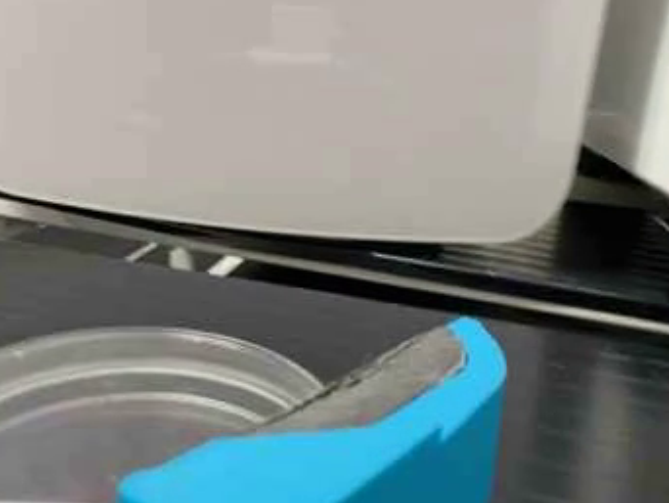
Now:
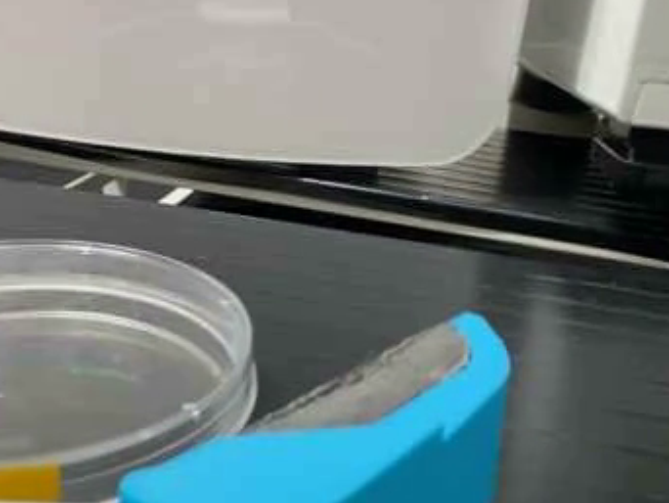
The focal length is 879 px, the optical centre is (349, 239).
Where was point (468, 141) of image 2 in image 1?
[532, 218]
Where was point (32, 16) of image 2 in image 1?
[126, 105]
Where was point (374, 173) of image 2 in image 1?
[439, 249]
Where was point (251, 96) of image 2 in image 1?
[325, 178]
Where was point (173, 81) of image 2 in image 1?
[253, 163]
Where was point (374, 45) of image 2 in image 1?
[441, 131]
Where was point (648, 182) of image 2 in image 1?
out of view
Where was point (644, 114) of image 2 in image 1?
out of view
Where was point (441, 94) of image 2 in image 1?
[505, 176]
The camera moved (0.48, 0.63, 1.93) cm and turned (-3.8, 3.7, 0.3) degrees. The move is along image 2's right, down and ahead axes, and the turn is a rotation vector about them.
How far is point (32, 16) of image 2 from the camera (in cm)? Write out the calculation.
Match in image 1: (126, 105)
Lens distortion: small
Without the rotation = (126, 105) rotated by (3.8, -3.7, -0.3) degrees = (60, 43)
Shift in x = 60 - 32 = 28 px
Pixels from centre = 60 - 349 = -289 px
Depth = (focal length × move right - pixels from centre × move ahead) / shift = (879 × 0.48 - (-289) × 1.93) / 28 = (421.92 - (-557.77)) / 28 = 979.69 / 28 = 35.0 cm
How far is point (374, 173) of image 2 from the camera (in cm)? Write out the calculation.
Match in image 1: (439, 249)
Lens distortion: small
Without the rotation = (439, 249) rotated by (3.8, -3.7, -0.3) degrees = (382, 190)
Shift in y = 190 - 173 = 17 px
Pixels from centre = 190 - 239 = -49 px
Depth = (focal length × move down - pixels from centre × move ahead) / shift = (879 × 0.63 - (-49) × 1.93) / 17 = (553.77 - (-94.57)) / 17 = 648.34 / 17 = 38.1 cm
